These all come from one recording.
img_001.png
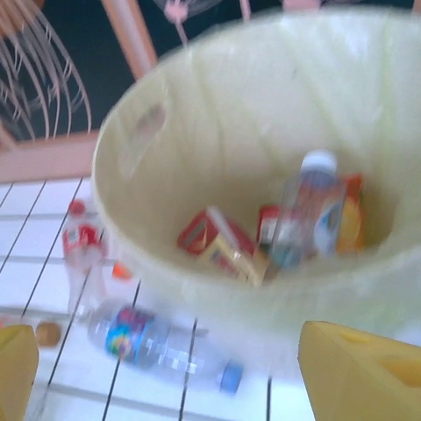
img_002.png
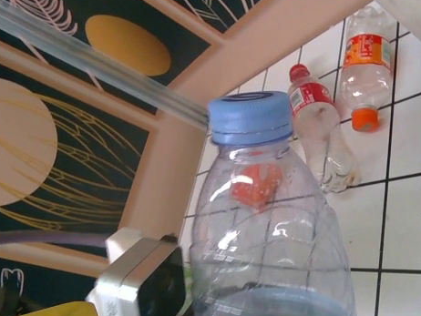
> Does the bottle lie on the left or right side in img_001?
left
